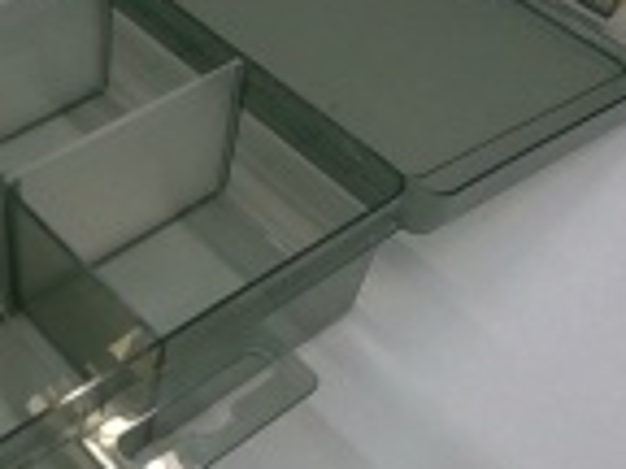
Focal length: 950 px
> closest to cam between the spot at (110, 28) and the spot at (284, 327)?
spot at (284, 327)
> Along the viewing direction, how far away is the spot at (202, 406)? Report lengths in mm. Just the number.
161
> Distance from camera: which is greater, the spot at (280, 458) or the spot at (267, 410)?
spot at (280, 458)
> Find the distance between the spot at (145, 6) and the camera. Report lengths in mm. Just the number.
232
